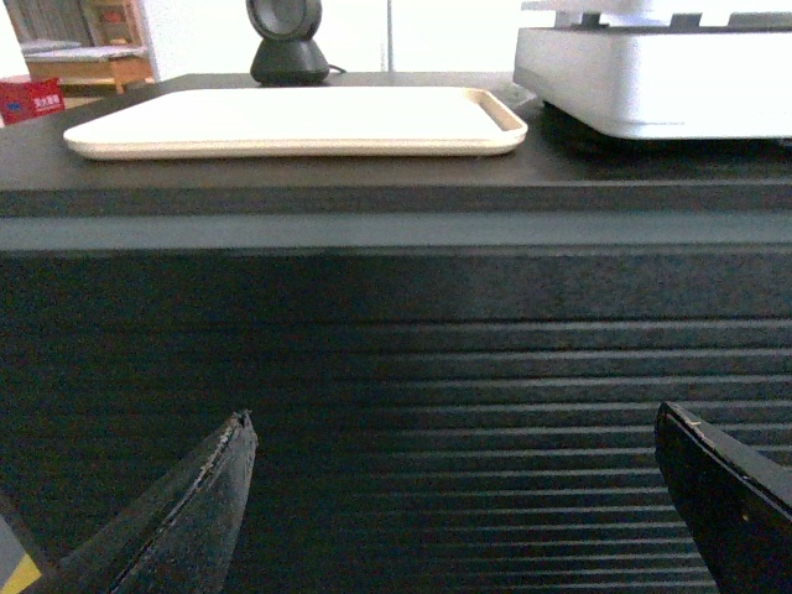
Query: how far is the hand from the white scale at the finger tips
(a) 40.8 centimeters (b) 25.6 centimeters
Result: (b)
